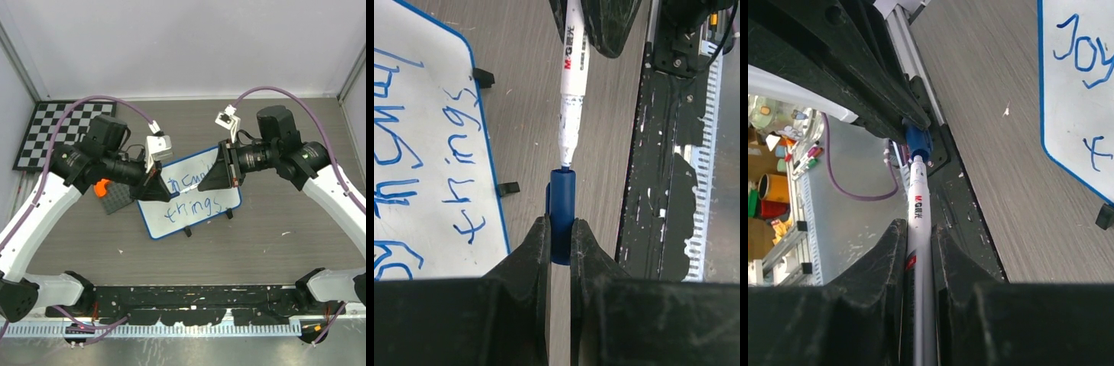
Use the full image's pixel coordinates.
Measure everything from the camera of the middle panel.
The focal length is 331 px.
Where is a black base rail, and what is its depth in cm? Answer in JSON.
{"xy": [661, 191], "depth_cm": 46.1}
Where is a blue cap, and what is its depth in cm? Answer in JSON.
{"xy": [561, 218], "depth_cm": 13.7}
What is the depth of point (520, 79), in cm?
43.5
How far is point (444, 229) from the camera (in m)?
0.30
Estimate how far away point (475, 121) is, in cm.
37.8
